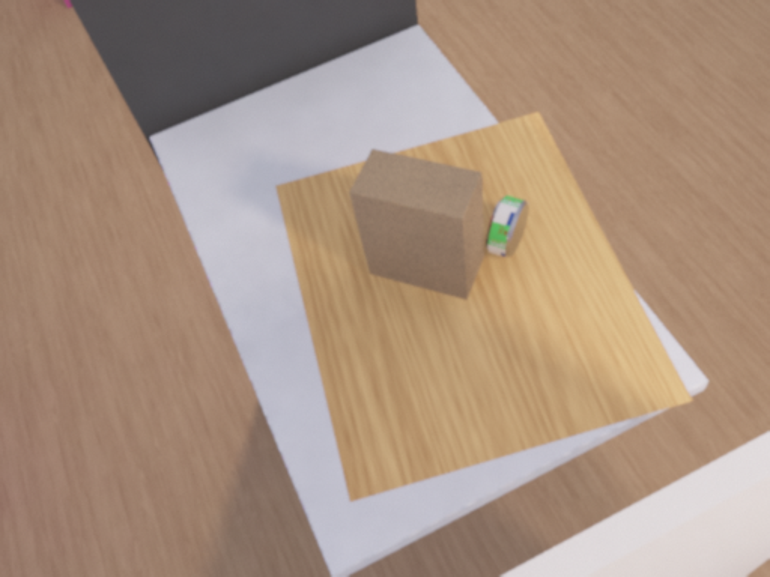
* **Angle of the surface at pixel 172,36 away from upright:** 0 degrees
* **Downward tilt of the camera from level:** 57 degrees
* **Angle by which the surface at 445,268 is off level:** 90 degrees
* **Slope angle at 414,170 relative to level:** 0 degrees
